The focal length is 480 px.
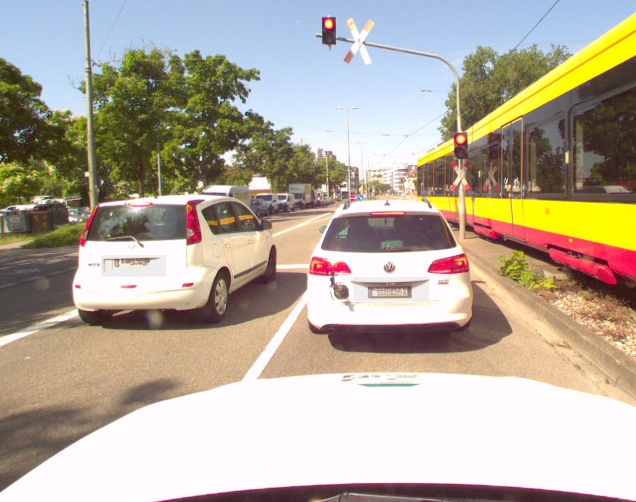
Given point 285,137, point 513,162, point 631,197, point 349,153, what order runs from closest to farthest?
point 631,197, point 513,162, point 349,153, point 285,137

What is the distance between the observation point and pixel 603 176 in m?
5.61

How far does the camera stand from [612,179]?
5439 mm

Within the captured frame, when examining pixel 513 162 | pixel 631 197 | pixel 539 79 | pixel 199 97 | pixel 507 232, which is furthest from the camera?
pixel 199 97

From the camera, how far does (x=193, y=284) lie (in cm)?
570

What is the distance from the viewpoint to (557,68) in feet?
22.2

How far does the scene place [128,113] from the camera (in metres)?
24.7

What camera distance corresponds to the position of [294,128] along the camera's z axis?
186ft

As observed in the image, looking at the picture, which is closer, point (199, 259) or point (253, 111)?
point (199, 259)

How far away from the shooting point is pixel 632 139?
16.1 ft

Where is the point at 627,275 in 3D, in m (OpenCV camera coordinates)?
(3.74, 0.29, 5.47)

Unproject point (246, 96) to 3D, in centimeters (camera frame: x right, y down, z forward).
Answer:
(-512, -1147, 3562)

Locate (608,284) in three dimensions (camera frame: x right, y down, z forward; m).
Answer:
(4.29, 0.49, 6.72)

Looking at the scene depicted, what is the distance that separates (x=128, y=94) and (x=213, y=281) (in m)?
21.2

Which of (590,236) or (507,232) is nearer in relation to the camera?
(590,236)

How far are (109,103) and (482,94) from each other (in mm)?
41339

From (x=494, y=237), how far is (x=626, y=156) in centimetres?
810

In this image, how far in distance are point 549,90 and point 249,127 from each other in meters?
28.2

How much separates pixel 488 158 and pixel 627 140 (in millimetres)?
7978

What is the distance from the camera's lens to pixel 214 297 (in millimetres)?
5953

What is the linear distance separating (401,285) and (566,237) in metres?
3.66

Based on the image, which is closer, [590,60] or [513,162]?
[590,60]

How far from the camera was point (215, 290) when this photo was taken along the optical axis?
237 inches
